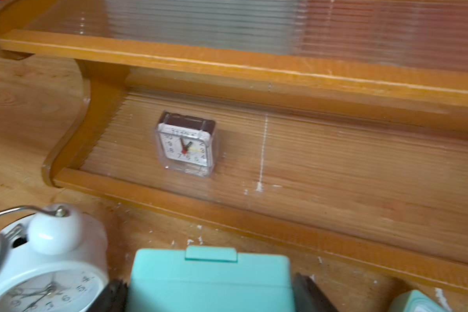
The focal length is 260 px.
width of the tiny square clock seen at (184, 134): 62 mm
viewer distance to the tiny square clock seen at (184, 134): 260 mm
